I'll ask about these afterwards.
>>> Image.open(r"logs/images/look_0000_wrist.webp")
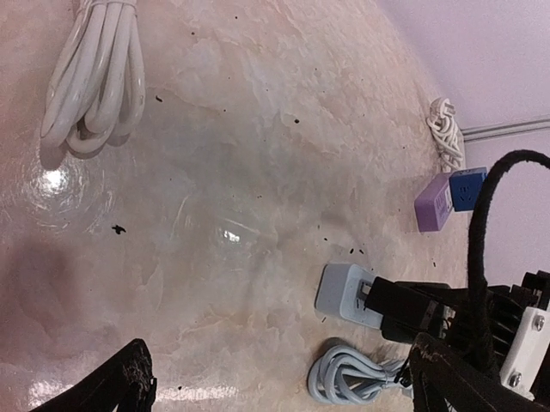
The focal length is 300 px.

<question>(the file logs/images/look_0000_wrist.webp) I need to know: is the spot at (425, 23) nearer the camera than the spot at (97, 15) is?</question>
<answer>No</answer>
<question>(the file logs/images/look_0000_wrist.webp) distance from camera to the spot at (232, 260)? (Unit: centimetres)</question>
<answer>18.6 cm</answer>
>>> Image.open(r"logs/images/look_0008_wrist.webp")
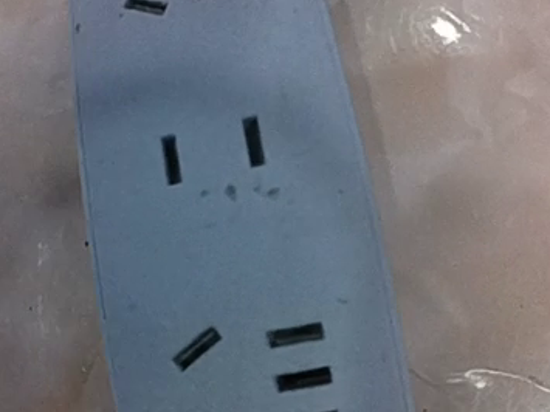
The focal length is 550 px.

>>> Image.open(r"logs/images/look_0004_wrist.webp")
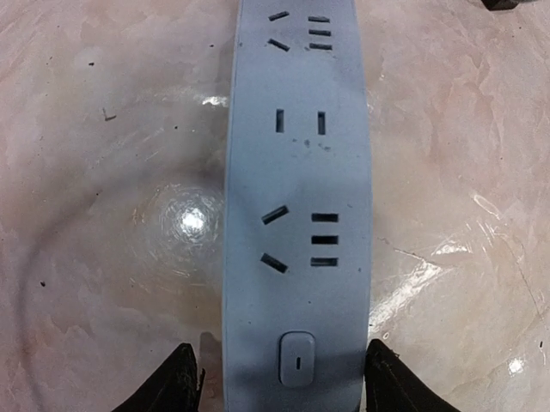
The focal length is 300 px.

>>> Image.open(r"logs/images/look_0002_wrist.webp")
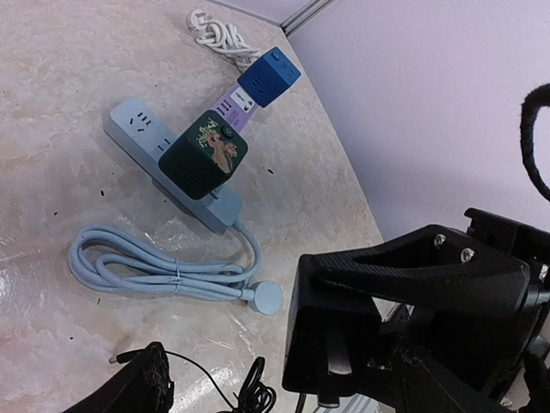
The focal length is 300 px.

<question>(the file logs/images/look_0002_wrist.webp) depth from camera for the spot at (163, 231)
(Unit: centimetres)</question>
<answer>28.8 cm</answer>
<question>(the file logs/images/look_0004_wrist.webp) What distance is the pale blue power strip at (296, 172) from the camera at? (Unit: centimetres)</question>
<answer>8.7 cm</answer>
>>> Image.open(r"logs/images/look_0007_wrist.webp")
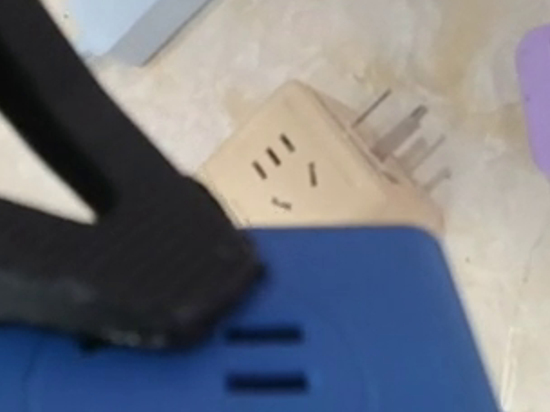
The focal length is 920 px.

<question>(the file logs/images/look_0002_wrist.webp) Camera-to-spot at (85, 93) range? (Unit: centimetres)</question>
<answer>26.7 cm</answer>
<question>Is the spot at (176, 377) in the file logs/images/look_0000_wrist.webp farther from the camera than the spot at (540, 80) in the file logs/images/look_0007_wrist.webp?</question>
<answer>No</answer>
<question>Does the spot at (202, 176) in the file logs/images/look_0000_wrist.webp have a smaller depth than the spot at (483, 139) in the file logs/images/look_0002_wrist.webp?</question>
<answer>Yes</answer>
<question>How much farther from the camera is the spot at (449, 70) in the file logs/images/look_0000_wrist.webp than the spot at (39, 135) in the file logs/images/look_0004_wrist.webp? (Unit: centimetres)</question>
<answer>43.4 cm</answer>
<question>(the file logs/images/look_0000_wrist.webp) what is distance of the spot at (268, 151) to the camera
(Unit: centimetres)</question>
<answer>21.5 cm</answer>
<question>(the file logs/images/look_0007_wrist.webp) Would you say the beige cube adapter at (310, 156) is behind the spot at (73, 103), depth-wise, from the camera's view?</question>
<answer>Yes</answer>
